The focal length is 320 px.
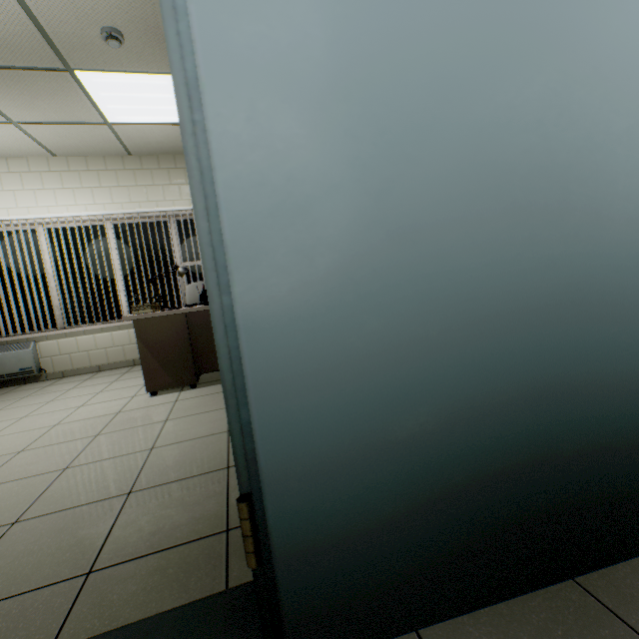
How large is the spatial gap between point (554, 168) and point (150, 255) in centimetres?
574

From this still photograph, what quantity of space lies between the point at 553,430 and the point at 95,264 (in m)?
6.15

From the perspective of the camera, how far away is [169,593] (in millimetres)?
1064

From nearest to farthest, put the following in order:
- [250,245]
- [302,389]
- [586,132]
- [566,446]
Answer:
[250,245], [302,389], [586,132], [566,446]

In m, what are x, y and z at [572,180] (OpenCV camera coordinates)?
(0.64, -0.35, 0.80)

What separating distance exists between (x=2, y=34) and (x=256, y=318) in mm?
3902

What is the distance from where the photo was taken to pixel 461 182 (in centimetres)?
75

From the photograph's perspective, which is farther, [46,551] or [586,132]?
[46,551]

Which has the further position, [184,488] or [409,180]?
[184,488]

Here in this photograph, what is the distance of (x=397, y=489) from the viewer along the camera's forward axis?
790 mm

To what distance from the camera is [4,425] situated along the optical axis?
301cm

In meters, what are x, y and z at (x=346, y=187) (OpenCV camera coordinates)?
(0.06, -0.29, 0.70)

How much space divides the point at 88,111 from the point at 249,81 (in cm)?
450

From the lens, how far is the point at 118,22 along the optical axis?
8.67ft

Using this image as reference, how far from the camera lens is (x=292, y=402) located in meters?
0.72

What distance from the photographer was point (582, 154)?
31.6 inches

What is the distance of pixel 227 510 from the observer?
4.72 ft

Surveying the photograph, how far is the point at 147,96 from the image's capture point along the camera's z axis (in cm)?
362

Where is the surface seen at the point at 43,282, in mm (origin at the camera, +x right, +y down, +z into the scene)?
(-4303, -584, 4980)

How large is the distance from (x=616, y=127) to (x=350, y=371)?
921mm

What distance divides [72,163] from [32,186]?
65 cm

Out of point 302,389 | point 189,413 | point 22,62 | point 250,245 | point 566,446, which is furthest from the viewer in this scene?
point 22,62

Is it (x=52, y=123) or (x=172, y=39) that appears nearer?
(x=172, y=39)
